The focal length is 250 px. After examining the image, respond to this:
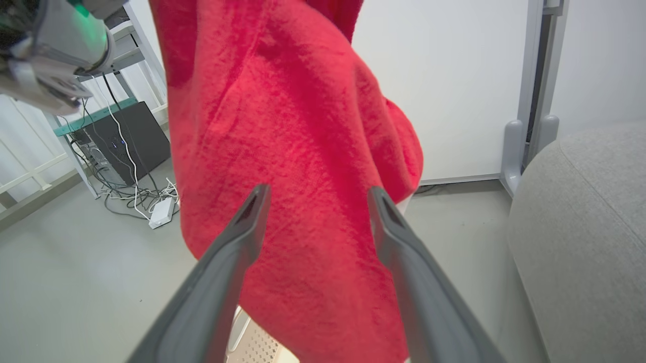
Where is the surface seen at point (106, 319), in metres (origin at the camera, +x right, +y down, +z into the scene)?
(-0.680, 0.446, 0.749)

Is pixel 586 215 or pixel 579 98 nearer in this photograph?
pixel 586 215

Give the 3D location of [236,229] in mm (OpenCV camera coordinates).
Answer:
(-27, 16, 80)

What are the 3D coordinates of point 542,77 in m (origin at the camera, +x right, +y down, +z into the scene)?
(0.519, -0.240, 0.552)

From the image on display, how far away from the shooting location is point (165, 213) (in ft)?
3.833

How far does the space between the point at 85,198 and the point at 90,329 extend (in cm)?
147.4

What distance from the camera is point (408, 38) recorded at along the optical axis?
570 mm

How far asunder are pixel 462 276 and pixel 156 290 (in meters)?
0.919

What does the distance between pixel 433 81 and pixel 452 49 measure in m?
0.078

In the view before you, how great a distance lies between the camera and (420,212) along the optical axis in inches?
30.71

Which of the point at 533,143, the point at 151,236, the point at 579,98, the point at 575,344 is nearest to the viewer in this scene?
the point at 575,344

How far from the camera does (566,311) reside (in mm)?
275

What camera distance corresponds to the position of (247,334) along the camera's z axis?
46.2 cm

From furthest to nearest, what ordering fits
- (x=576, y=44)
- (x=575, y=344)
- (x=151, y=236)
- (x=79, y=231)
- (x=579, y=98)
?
(x=79, y=231) → (x=151, y=236) → (x=579, y=98) → (x=576, y=44) → (x=575, y=344)

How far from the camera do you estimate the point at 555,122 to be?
594 millimetres

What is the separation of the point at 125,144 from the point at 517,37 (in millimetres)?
2050

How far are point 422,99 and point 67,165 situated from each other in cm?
289.7

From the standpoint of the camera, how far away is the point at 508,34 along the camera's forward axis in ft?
1.706

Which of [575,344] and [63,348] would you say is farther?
[63,348]

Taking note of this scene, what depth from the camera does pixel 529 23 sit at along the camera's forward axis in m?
0.501

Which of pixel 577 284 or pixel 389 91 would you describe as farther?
pixel 389 91

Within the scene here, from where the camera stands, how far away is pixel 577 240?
269mm

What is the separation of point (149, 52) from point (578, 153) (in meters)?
1.027
